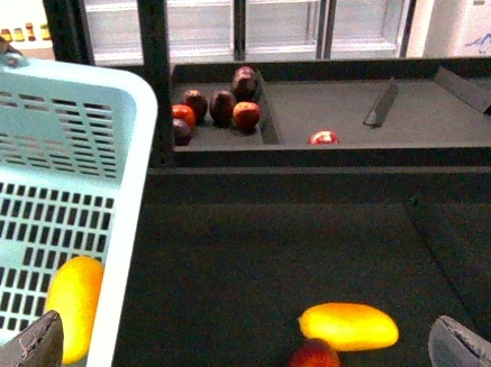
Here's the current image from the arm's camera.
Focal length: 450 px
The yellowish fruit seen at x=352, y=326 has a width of 6.2 cm.
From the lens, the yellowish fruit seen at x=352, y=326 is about 57.2 cm away.
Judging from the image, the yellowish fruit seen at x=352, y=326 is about 12.4 cm long.
